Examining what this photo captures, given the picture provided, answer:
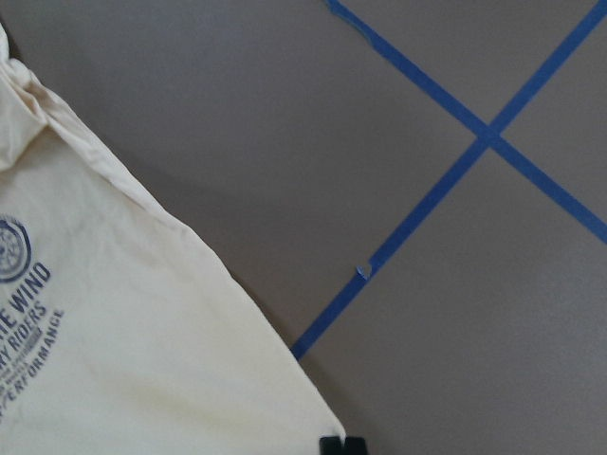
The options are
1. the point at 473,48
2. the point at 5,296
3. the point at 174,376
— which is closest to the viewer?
the point at 174,376

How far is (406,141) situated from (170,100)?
177mm

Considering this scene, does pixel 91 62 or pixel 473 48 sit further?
pixel 91 62

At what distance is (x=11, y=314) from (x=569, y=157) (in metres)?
0.416

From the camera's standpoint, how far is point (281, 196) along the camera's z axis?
317 millimetres

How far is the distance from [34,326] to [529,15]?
16.50 inches

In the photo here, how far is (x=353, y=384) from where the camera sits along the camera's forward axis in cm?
30.6

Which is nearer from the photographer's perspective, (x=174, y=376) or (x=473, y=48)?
(x=174, y=376)

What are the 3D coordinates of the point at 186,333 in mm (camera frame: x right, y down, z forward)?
(-77, 70, 287)

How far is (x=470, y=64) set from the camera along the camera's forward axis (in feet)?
1.002

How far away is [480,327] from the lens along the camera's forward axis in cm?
29.8

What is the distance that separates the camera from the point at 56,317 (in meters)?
0.323

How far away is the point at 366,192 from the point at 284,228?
0.064m

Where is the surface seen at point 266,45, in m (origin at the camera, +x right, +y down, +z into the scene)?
(-0.028, -0.133, 0.322)

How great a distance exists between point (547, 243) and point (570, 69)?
119 mm

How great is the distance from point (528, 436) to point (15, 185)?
40.9cm

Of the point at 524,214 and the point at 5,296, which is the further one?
the point at 5,296

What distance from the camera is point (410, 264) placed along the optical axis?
30.5 cm

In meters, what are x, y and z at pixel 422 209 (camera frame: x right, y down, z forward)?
(0.082, -0.011, 0.305)

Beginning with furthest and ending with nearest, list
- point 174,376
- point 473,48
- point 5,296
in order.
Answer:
1. point 5,296
2. point 473,48
3. point 174,376

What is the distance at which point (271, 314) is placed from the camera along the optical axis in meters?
0.314

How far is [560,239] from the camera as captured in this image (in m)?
0.294

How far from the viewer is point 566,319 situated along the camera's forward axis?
0.956ft
